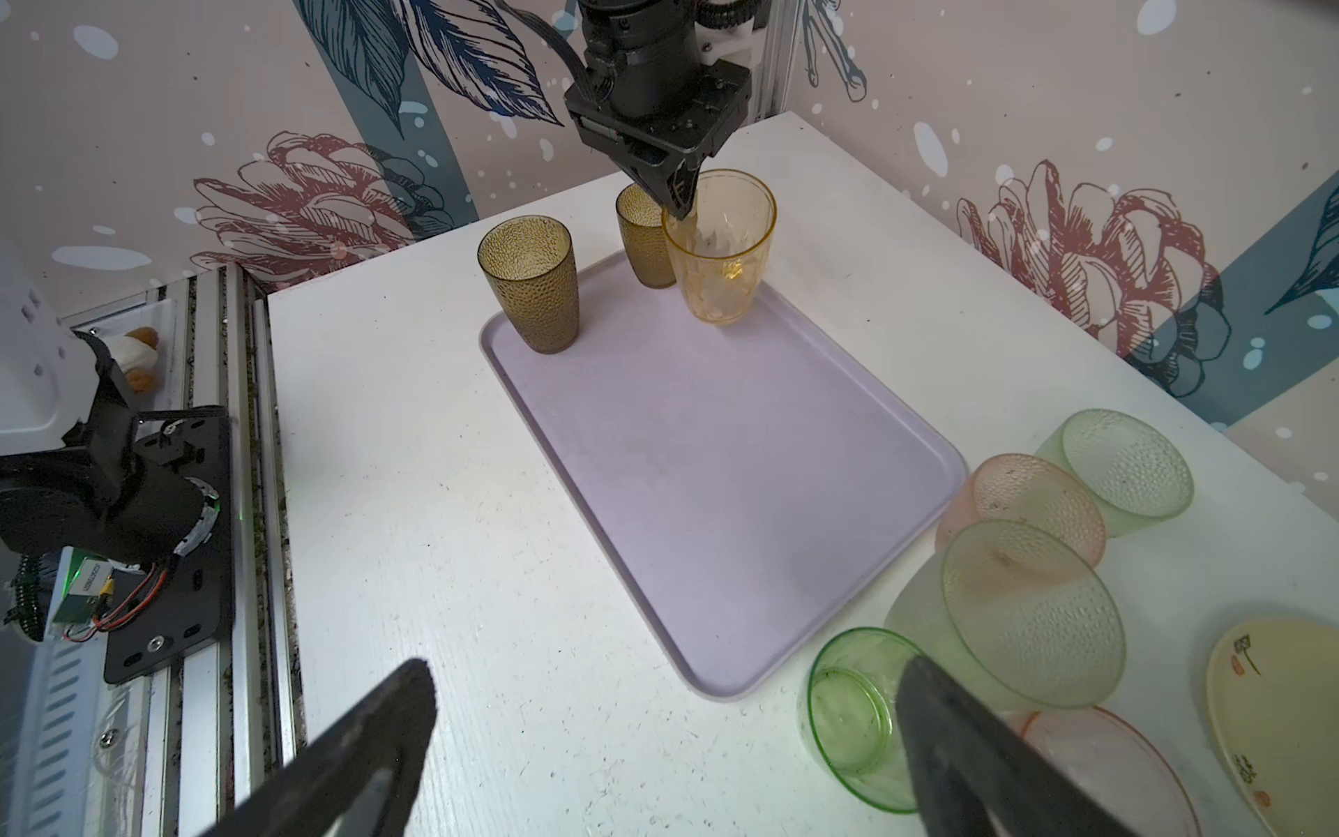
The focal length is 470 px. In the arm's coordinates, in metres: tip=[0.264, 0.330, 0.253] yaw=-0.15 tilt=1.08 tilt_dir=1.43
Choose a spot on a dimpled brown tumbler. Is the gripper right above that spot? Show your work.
Dimpled brown tumbler: at (546, 291)
Where the gripper would land: (674, 737)
Error right in the image: about -0.097 m
Error up in the image: about 0.280 m
Image right, in the arm's axes = (cos(yaw), sin(yaw)) = (cos(-0.15), sin(-0.15)) = (0.989, -0.149)
Image up, in the arm's axes = (-sin(yaw), cos(yaw)) = (0.149, 0.989)
Move = error right * image right + error up * image up = -0.097 * (0.989, -0.149) + 0.280 * (0.149, 0.989) = (-0.054, 0.291) m
Target = tip + move = (0.264, 0.330) + (-0.054, 0.291) = (0.210, 0.621) m
Length of the move = sqrt((-0.054)^2 + 0.291^2) = 0.296 m
Lined up (within 0.02 m)? 0.296 >= 0.02, so no
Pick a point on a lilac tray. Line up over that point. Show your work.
Lilac tray: at (755, 478)
Where the gripper would land: (674, 737)
Error right in the image: about 0.068 m
Error up in the image: about 0.163 m
Image right, in the arm's axes = (cos(yaw), sin(yaw)) = (cos(-0.15), sin(-0.15)) = (0.989, -0.149)
Image up, in the arm's axes = (-sin(yaw), cos(yaw)) = (0.149, 0.989)
Move = error right * image right + error up * image up = 0.068 * (0.989, -0.149) + 0.163 * (0.149, 0.989) = (0.092, 0.151) m
Target = tip + move = (0.264, 0.330) + (0.092, 0.151) = (0.356, 0.481) m
Length of the move = sqrt(0.092^2 + 0.151^2) = 0.177 m
Lined up to begin with (within 0.02 m)? 0.177 >= 0.02, so no
